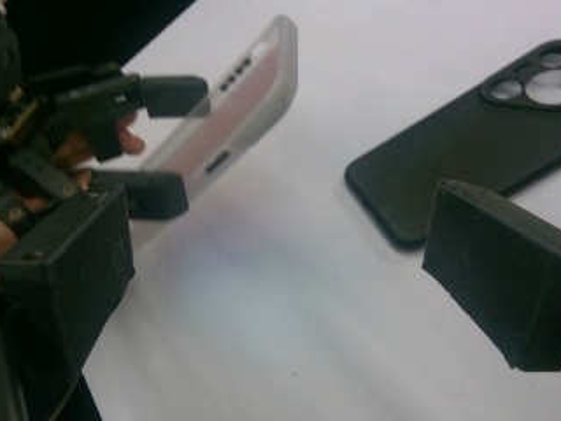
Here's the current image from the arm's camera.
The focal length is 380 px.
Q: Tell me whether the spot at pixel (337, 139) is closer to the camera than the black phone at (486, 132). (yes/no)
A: No.
